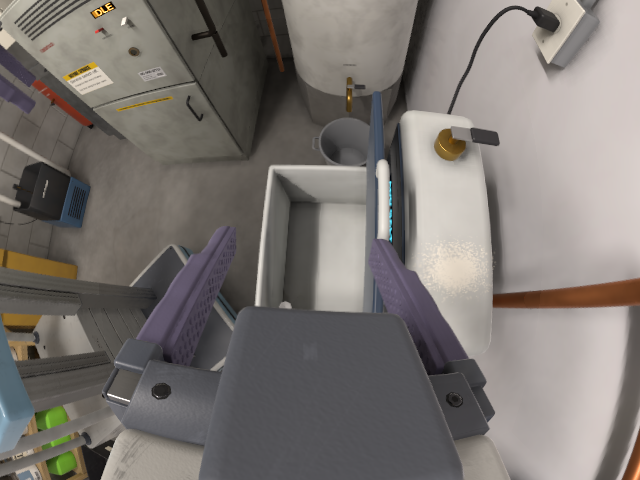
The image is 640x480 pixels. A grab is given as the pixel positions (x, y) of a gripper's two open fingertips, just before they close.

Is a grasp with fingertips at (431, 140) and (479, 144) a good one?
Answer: No

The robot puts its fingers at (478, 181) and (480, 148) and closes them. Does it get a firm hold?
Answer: No

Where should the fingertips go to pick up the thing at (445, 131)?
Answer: [[436, 121], [481, 166]]

